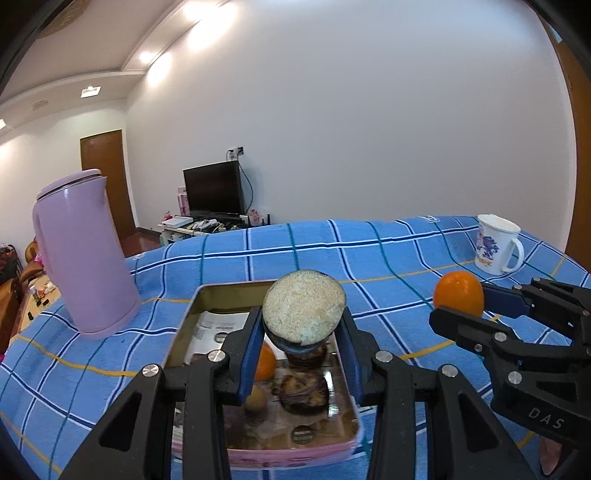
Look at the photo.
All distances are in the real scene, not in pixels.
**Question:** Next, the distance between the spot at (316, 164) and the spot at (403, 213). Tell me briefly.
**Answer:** About 0.7 meters, straight-line.

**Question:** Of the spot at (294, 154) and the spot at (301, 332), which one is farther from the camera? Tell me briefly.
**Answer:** The spot at (294, 154) is further.

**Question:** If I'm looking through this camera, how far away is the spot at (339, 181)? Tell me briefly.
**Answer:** I'd say 1.4 meters.

